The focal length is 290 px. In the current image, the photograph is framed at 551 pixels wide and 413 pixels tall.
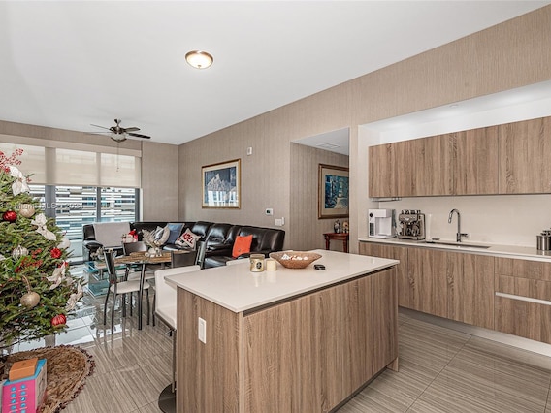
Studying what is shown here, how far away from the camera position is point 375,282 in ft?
7.15

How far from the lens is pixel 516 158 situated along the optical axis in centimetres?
280

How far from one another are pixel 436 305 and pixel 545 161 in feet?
5.67

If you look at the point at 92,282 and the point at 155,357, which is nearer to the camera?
the point at 155,357

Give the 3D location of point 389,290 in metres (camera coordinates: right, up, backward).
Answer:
(0.91, -0.67, -2.34)

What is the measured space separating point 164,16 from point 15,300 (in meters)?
2.56

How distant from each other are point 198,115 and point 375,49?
11.1 feet

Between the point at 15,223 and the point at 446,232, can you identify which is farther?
the point at 446,232

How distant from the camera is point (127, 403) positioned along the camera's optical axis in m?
2.00

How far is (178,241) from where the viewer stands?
5.88 metres

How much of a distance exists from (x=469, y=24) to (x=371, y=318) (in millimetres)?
2810

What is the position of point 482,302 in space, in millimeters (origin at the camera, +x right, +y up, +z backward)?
(2031, -946, -2875)

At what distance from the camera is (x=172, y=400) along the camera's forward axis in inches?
78.7

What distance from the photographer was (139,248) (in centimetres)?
404

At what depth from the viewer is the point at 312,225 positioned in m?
5.30

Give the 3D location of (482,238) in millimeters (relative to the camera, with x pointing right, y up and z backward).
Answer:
(2354, -368, -3333)

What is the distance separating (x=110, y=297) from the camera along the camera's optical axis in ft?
14.4

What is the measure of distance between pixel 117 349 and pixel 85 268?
4169 mm

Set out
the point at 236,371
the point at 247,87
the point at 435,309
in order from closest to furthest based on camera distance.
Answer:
1. the point at 236,371
2. the point at 435,309
3. the point at 247,87

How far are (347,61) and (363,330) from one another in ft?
9.51

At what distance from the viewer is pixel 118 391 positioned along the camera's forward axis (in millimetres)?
2129

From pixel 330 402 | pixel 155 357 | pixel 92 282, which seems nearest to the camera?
pixel 330 402
